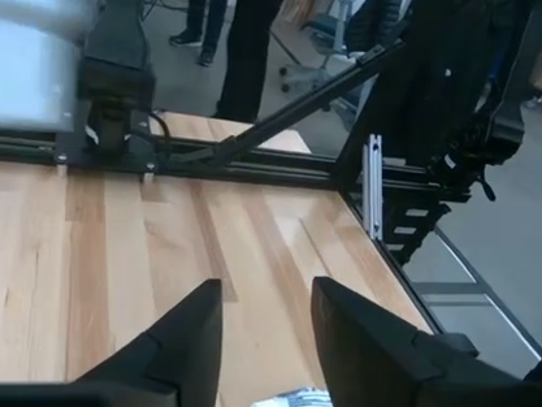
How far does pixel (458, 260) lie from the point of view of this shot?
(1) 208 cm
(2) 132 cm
1
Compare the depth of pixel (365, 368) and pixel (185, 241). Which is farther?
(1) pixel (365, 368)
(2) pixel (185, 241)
2
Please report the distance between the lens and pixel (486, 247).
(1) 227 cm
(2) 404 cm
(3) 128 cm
1
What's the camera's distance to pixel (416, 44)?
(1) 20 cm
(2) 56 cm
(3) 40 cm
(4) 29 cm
2
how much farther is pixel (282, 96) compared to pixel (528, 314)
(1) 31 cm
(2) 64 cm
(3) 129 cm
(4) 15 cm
3
